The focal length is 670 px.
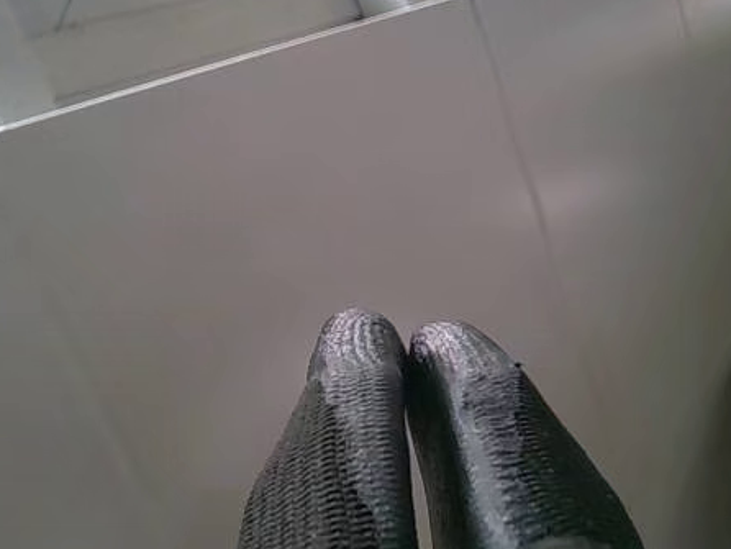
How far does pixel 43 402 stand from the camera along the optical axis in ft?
0.514

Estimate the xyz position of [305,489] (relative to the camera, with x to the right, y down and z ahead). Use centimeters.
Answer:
(-0.6, 2.0, 6.2)

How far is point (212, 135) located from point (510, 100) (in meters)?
0.144

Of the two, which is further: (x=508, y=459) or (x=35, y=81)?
(x=35, y=81)

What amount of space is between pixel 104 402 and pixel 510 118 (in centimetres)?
19.7

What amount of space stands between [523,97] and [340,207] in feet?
0.381

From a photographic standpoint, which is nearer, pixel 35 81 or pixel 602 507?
pixel 602 507

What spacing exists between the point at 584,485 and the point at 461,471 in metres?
0.012

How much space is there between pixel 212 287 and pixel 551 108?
0.188 metres

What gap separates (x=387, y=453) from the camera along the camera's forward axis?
0.065m

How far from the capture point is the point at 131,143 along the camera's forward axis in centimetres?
17.3

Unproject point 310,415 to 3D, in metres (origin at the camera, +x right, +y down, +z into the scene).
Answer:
(-0.006, 0.015, 0.071)

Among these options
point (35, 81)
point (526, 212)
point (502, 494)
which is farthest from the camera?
point (526, 212)

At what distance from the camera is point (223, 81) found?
19.2cm

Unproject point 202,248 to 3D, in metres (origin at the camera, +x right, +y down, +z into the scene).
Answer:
(-0.045, -0.007, 0.185)

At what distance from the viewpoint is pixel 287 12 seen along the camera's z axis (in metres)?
0.312

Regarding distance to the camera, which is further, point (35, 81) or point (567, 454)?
point (35, 81)

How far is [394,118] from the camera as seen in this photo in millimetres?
236

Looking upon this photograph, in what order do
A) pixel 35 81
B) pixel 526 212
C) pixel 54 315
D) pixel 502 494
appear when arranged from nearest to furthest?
pixel 502 494 → pixel 54 315 → pixel 35 81 → pixel 526 212

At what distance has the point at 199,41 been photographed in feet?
0.919

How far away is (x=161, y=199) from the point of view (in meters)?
0.178

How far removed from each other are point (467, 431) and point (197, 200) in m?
0.134

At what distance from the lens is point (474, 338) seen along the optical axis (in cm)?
8.5
